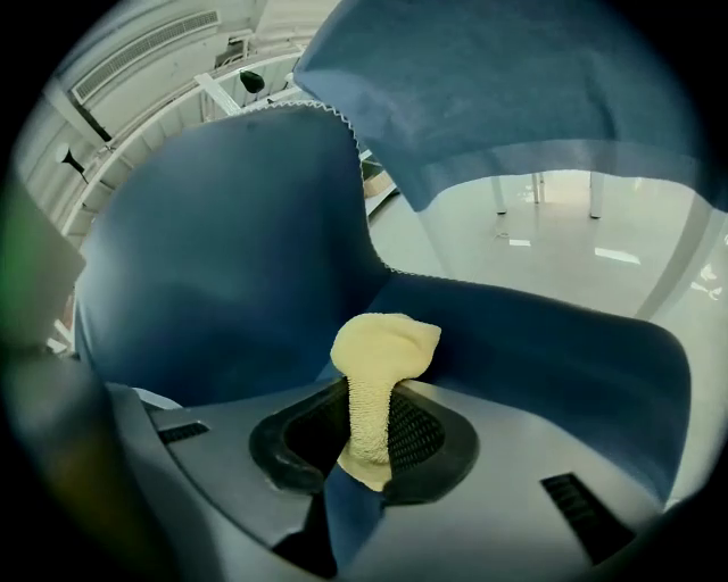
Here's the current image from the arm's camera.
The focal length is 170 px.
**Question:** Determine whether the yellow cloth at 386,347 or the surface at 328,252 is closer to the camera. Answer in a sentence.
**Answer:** The yellow cloth at 386,347 is the nearer one.

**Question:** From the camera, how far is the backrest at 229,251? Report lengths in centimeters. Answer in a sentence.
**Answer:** The backrest at 229,251 sits about 14.6cm away.

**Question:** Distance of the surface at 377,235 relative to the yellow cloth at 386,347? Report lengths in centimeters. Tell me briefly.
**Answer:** Roughly 136.8cm.

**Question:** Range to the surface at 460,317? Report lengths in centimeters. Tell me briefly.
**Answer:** About 16.1cm.

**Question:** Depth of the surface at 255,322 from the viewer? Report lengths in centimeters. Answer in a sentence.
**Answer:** It's about 16.8cm away.

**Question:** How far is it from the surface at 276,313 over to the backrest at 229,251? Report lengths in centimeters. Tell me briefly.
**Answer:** Straight line: 8.4cm.

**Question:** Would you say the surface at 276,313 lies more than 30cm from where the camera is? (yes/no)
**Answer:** no

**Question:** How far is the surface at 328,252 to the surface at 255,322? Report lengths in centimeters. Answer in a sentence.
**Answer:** It's about 11.6cm.

